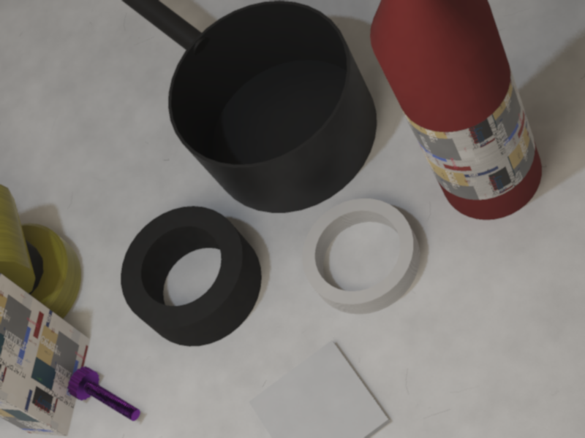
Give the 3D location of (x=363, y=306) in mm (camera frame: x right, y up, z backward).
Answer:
(60, -74, -1036)

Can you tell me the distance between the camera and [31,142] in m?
1.257

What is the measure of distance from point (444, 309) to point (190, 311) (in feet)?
0.707

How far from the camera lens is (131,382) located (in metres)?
1.098

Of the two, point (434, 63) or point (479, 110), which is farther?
point (479, 110)

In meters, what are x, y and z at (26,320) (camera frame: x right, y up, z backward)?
(-0.223, -0.086, -1.033)

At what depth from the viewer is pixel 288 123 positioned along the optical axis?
3.799ft

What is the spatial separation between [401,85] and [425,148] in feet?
0.348

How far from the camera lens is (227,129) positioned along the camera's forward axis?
1.178m

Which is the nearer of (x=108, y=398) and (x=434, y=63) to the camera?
(x=434, y=63)

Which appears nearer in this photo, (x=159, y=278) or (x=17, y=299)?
(x=17, y=299)

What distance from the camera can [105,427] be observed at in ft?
3.565

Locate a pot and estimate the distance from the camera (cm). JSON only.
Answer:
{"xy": [269, 102], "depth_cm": 117.6}

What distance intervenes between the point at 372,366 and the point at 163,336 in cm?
19.2

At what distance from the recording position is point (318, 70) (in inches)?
46.19

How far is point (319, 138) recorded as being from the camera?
1037mm

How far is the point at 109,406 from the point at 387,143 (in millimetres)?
342

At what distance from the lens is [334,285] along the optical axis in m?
1.073
